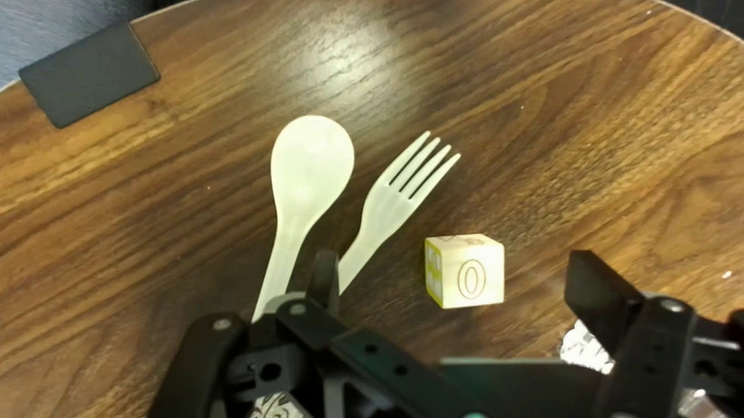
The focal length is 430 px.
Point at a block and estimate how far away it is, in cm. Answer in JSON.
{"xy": [465, 271], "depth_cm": 20.1}
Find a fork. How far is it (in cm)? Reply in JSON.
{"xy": [387, 209], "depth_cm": 21.2}
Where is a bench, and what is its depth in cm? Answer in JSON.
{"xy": [174, 231], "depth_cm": 20.3}
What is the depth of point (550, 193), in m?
0.23
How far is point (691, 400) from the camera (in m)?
0.27
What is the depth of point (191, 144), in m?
0.20
